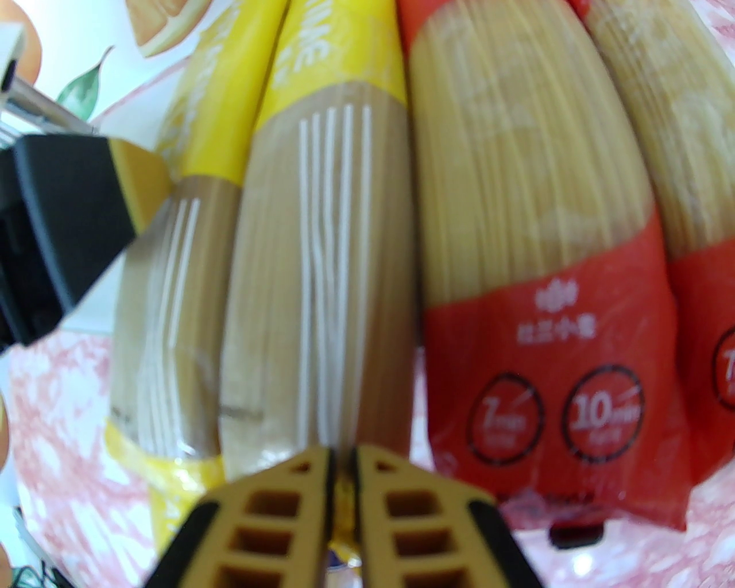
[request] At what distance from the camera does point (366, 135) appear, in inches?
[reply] 4
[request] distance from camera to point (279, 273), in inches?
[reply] 4
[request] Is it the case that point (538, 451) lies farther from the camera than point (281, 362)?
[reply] no
